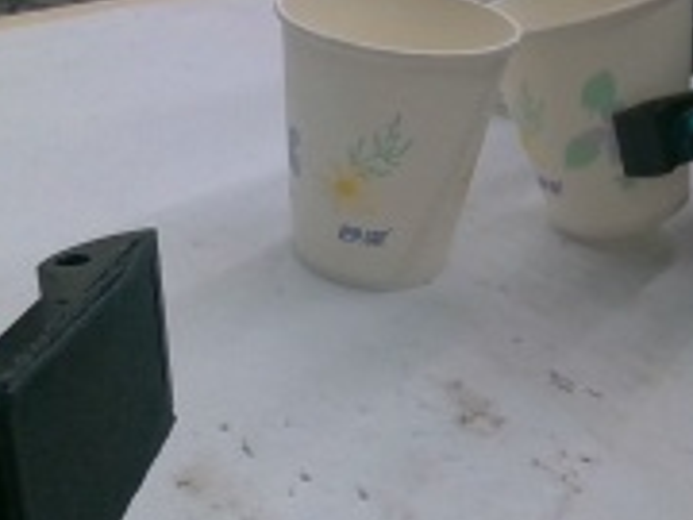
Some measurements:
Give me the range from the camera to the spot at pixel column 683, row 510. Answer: It's about 7.8 in away.
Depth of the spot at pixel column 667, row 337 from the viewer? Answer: Roughly 10.3 in.
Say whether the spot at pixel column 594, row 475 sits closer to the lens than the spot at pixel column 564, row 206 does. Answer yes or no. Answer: yes
